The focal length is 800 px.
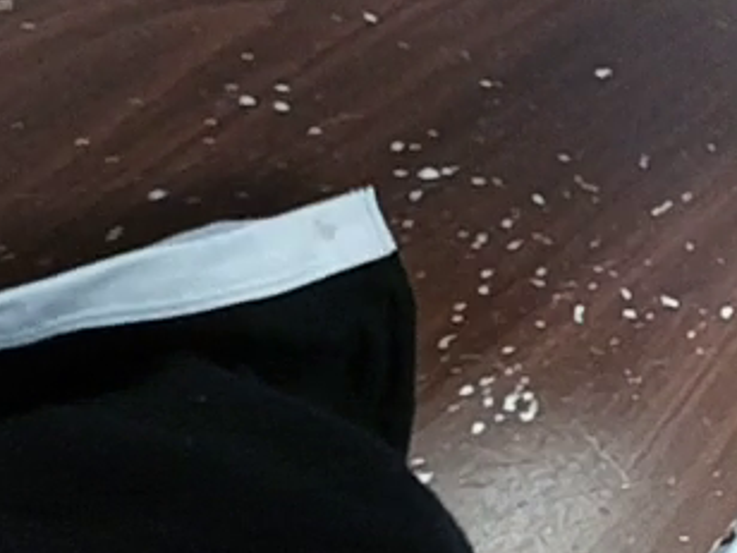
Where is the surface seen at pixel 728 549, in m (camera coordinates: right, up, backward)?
(0.144, -0.111, -0.290)

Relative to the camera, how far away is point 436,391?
26.6 centimetres

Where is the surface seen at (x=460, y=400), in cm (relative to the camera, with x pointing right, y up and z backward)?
(3.1, -4.2, -26.8)

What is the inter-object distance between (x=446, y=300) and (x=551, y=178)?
71 mm

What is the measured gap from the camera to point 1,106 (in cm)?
24.0

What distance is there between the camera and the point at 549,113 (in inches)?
12.42

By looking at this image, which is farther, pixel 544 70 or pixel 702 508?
pixel 544 70

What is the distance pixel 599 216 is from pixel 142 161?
17.6 cm

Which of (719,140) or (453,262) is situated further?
(719,140)

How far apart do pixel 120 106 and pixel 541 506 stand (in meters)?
0.197

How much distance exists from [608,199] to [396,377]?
126mm

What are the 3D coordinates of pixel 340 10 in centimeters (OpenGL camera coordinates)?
(-1.1, 10.0, -29.4)

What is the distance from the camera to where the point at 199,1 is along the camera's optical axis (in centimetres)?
27.5

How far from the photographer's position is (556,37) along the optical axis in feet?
1.080

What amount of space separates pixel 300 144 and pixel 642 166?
14.9 cm

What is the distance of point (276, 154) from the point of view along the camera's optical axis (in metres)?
0.270

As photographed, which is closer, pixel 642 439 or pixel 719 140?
pixel 642 439

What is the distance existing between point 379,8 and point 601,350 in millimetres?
157

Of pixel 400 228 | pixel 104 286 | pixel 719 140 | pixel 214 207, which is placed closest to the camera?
pixel 104 286

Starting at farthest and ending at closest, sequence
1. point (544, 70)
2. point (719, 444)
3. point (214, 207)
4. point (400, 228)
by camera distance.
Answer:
point (544, 70)
point (719, 444)
point (400, 228)
point (214, 207)

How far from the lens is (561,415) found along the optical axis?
0.280 metres

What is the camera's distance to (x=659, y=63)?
0.347m

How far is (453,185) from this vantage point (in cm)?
29.0
